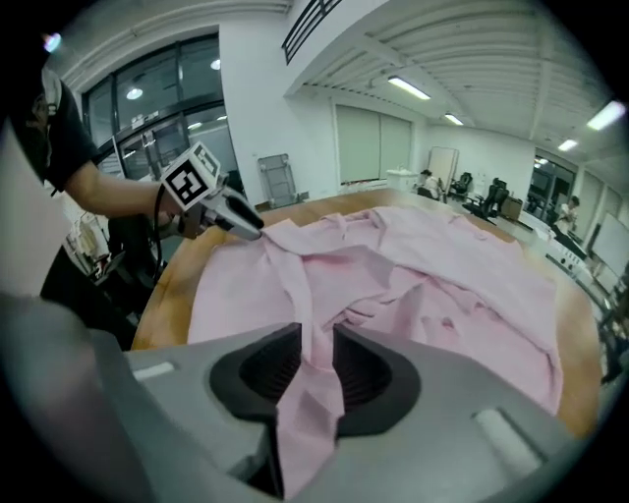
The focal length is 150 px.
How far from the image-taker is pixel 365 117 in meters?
3.182

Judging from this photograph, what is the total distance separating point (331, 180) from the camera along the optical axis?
142.20 inches

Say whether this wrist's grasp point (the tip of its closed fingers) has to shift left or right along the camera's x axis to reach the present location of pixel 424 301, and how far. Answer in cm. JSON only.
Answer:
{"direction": "right", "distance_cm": 15.0}

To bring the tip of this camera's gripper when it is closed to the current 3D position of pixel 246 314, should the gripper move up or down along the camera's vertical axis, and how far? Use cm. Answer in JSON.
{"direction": "down", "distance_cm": 3.1}

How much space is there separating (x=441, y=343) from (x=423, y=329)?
2.4cm

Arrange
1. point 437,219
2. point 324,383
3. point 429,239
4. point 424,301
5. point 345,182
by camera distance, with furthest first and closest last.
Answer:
1. point 345,182
2. point 437,219
3. point 429,239
4. point 424,301
5. point 324,383

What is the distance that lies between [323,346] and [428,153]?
24.883ft

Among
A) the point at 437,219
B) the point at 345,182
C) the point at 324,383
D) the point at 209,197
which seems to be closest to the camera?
the point at 324,383

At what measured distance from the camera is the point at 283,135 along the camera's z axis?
261.9 centimetres

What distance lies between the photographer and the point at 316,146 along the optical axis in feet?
9.936

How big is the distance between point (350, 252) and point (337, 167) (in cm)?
391.7

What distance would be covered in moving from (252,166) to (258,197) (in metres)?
0.687

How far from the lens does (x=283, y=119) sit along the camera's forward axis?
8.013 ft

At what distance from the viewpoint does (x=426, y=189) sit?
3136 mm

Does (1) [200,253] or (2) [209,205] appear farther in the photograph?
(1) [200,253]

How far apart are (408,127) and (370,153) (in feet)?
7.511

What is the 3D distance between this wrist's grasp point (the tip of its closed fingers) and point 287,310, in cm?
8.1

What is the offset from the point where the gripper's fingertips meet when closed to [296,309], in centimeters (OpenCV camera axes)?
(-1.7, 1.9, 6.8)

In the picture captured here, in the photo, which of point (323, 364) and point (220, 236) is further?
point (220, 236)

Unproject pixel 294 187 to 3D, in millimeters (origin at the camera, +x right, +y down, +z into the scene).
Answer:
(-482, -1438, 3138)

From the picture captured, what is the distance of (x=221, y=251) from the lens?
29.5cm

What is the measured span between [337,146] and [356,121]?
109.8cm

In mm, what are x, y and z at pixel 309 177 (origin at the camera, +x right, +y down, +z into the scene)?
(-162, -1770, 3314)

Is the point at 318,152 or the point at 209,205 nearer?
the point at 209,205

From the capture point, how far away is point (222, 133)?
227.4 cm

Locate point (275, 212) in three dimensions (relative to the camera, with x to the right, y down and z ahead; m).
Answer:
(-0.147, -0.142, 0.523)

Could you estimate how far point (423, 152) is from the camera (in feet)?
14.539
